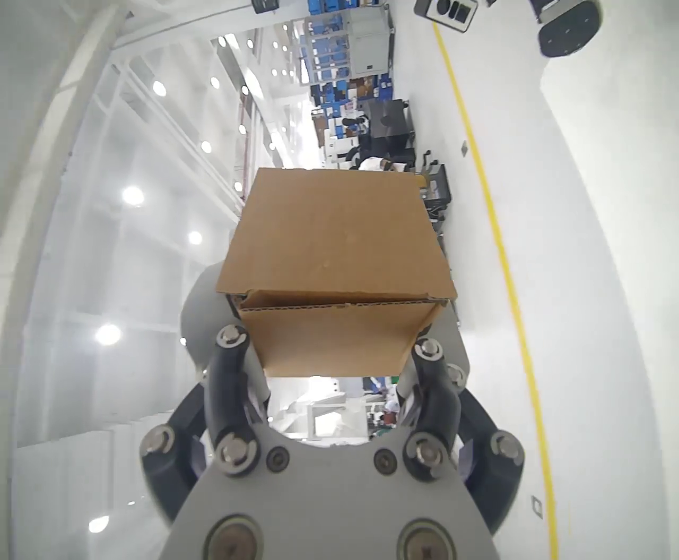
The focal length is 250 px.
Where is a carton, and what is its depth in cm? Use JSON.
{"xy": [339, 249], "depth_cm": 9.7}
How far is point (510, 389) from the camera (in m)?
1.93
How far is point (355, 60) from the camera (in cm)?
499.3
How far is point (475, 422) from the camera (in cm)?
7.9
